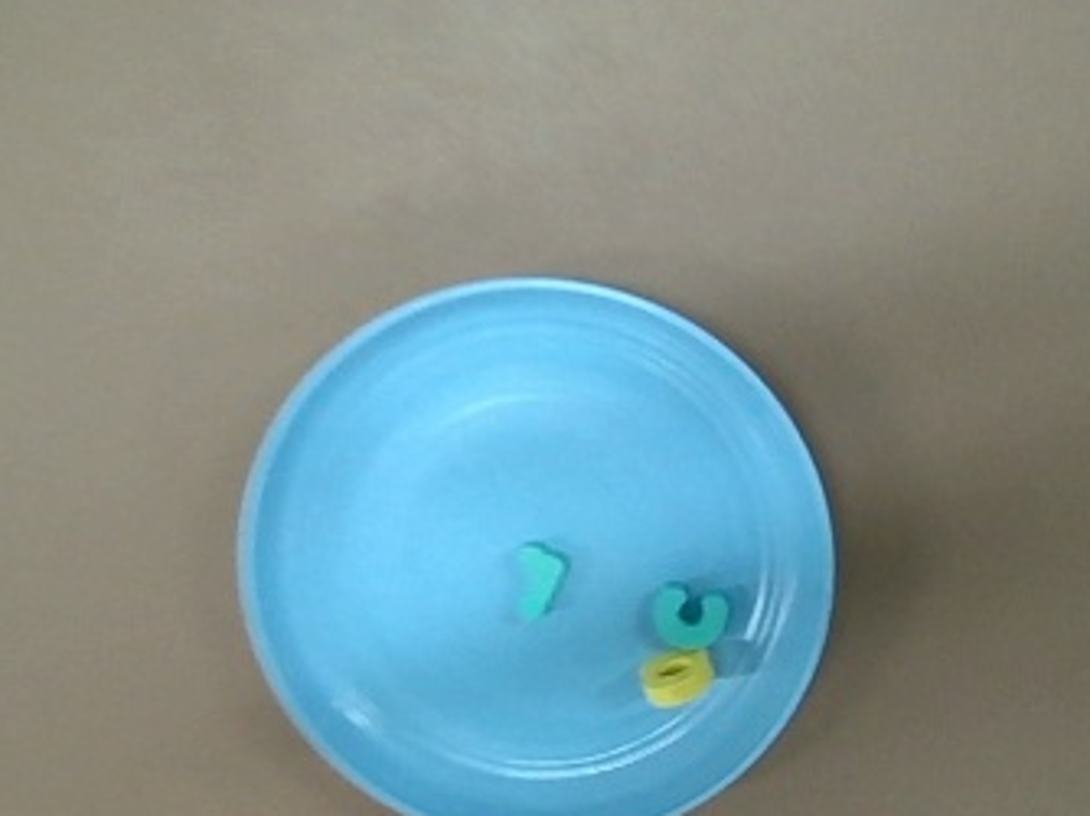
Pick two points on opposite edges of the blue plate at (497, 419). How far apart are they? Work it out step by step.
Physical size ~ 19.7 cm
Edges: (239, 561), (833, 561)
Size in pixels = 833 - 239 = 594 px
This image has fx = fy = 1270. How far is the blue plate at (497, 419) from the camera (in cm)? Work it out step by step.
Depth = focal length * physical size / size in pixels = 1270 * 19.7 / 594 = 42.1 cm
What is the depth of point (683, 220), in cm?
40.7
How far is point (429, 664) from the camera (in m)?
0.453
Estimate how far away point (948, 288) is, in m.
0.406
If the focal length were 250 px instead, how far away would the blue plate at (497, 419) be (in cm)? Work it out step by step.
Depth = focal length * physical size / size in pixels = 250 * 19.7 / 594 = 8.3 cm
